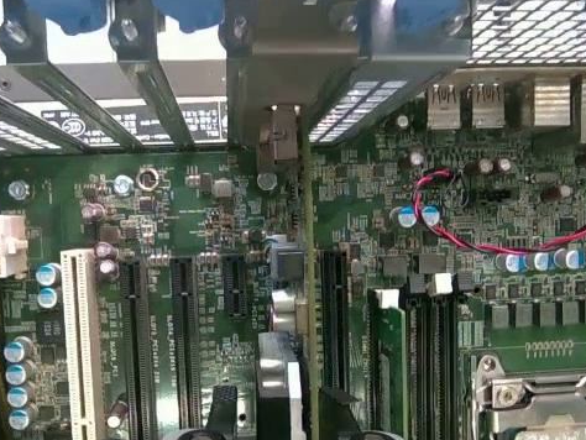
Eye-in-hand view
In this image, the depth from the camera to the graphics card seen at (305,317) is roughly 5.2in.
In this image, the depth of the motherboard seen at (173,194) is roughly 7.8in.
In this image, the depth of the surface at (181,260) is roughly 7.7in.
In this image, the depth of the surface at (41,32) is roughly 3.5in.
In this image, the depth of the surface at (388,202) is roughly 8.2in.
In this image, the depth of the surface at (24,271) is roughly 7.3in.
